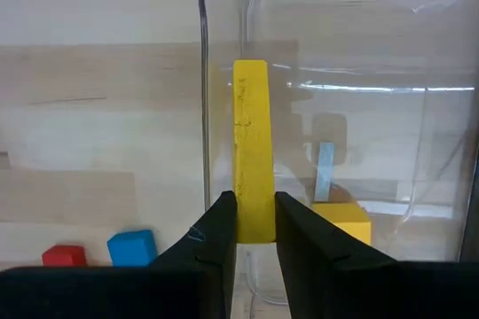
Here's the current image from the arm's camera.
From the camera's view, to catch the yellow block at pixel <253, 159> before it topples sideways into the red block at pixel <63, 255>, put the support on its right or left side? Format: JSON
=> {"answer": "left"}
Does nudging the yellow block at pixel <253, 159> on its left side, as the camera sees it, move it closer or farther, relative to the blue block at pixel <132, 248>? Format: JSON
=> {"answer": "farther"}
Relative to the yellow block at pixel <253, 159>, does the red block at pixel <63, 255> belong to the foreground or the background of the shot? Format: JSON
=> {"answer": "the background"}
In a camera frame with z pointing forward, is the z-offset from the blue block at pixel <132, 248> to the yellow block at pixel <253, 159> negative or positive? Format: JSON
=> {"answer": "negative"}
